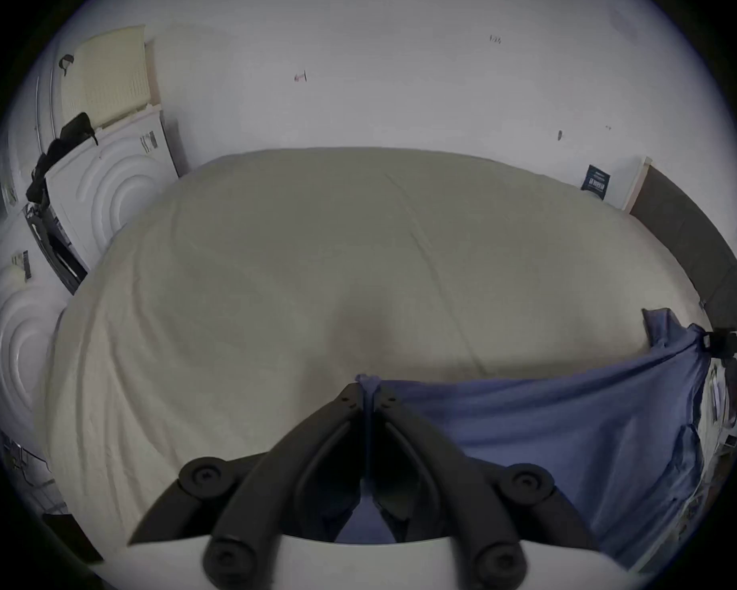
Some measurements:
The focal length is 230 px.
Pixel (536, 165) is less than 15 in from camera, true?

No

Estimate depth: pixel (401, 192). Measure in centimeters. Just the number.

38.6

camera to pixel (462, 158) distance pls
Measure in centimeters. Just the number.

61.9

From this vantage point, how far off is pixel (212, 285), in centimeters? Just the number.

23.6

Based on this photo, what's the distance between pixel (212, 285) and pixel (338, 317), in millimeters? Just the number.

167

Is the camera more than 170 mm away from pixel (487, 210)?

Yes

